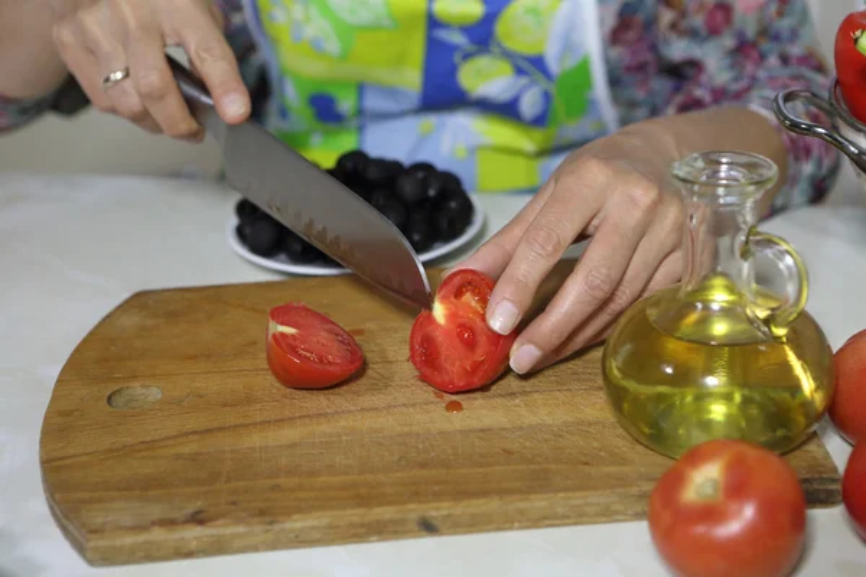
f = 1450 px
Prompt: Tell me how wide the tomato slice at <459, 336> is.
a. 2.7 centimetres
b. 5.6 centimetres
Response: b

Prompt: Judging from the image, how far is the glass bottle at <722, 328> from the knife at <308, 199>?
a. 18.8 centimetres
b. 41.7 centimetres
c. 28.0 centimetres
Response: c

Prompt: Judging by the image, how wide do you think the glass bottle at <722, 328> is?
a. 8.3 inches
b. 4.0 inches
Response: b

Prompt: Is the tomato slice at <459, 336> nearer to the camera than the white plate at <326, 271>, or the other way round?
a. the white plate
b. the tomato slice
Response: b

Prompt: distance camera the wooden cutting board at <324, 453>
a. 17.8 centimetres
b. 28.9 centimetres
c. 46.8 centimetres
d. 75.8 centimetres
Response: d

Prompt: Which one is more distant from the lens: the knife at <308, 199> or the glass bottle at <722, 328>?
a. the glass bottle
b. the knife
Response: b

